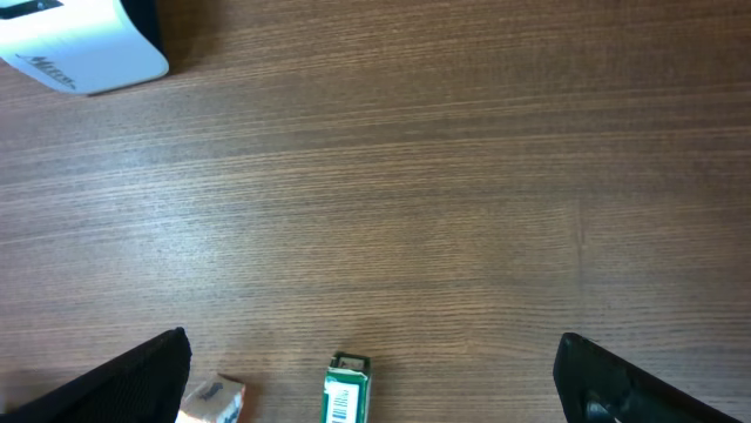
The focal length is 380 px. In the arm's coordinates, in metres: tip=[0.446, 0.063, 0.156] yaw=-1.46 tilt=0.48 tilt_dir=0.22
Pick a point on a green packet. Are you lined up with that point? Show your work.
Green packet: pixel (347, 374)
Going straight down, the gripper lands at: (387, 275)
Gap right in the picture ~ -0.022 m
Gap up in the picture ~ -0.057 m
Picture right, in the arm's axes = (cos(yaw), sin(yaw)) = (cos(-1.46), sin(-1.46)) = (0.111, -0.994)
Picture up, in the arm's axes = (-sin(yaw), cos(yaw)) = (0.994, 0.111)
Move = gap right * picture right + gap up * picture up = -0.022 * (0.111, -0.994) + (-0.057) * (0.994, 0.111) = (-0.059, 0.016) m
Goal = tip + move = (0.446, 0.063) + (-0.059, 0.016) = (0.387, 0.079) m
Length of the move = sqrt((-0.059)**2 + 0.016**2) = 0.061 m
Lined up (within 0.02 m)? 0.061 >= 0.02, so no
